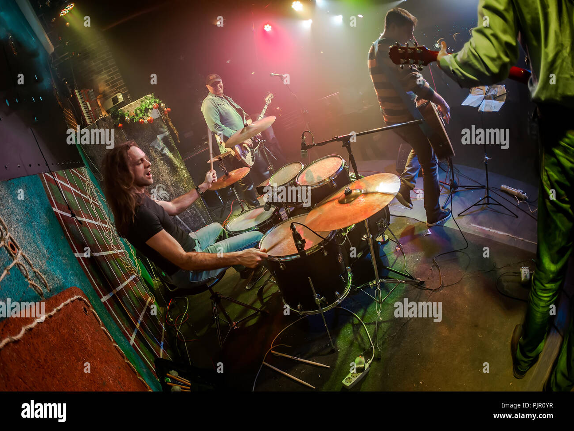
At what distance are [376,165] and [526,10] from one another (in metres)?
4.90

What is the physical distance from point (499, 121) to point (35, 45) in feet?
20.0

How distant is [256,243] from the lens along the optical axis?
10.7ft

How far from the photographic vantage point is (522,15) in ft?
4.96

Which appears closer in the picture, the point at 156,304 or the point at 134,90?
the point at 156,304

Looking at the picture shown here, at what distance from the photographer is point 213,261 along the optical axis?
95.8 inches

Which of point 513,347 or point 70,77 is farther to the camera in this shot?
point 70,77

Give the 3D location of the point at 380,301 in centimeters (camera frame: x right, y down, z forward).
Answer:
(95, 87, 285)

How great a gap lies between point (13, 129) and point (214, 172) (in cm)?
214

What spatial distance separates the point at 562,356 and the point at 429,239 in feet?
6.69

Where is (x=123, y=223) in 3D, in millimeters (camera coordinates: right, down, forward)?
(-1472, 68, 2532)

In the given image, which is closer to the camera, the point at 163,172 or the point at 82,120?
the point at 163,172

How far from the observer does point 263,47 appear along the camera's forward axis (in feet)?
33.2

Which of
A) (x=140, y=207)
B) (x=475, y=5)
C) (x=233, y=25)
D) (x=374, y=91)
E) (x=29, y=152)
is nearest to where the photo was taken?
(x=29, y=152)

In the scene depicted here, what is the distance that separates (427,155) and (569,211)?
2.18m

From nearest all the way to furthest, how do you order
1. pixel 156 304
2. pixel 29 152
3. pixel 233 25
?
pixel 29 152 < pixel 156 304 < pixel 233 25

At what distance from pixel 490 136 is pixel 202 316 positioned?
5.16 metres

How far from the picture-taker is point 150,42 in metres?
8.45

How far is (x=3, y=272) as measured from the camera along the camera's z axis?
131cm

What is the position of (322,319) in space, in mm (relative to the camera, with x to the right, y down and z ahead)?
(379, 1128, 3037)

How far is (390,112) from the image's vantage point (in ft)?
12.5

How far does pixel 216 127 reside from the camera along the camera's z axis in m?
6.01

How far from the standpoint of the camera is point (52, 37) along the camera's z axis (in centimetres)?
835
